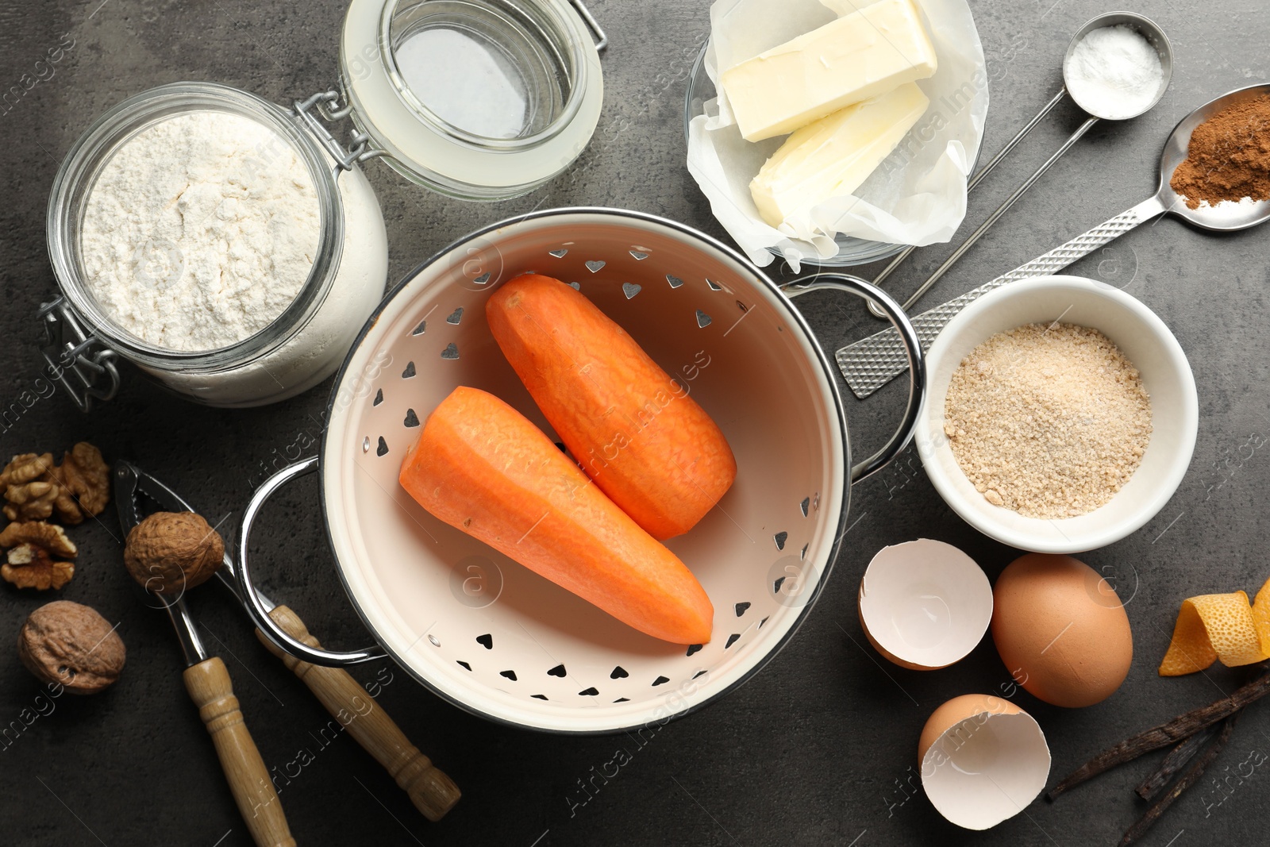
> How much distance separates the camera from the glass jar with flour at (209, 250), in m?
approx. 0.293m
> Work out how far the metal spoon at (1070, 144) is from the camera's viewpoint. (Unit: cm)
approx. 38.0cm
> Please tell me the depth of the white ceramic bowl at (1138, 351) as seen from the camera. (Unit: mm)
approx. 358mm
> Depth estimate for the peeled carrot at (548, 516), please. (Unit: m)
approx. 0.319m
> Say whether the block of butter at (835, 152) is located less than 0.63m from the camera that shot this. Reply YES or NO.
YES
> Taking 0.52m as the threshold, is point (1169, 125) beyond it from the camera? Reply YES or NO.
NO
